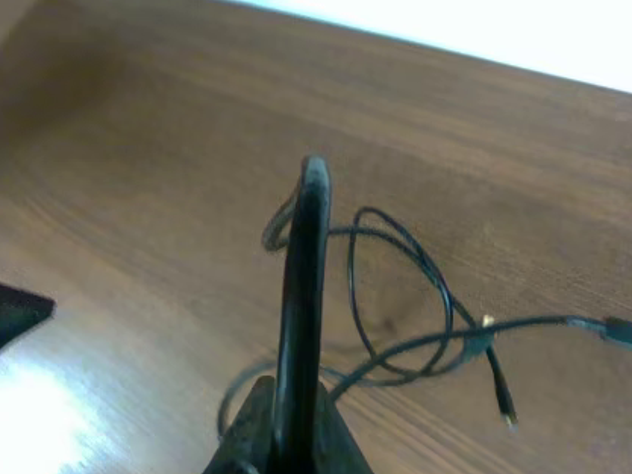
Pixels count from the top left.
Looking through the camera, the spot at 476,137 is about 21.6 in away.
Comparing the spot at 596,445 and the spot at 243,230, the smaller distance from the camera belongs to the spot at 596,445.
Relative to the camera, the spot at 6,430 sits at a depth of 22.3 in.
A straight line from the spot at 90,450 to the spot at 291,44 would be 22.2 in long.
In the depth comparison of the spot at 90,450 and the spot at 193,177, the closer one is the spot at 90,450.
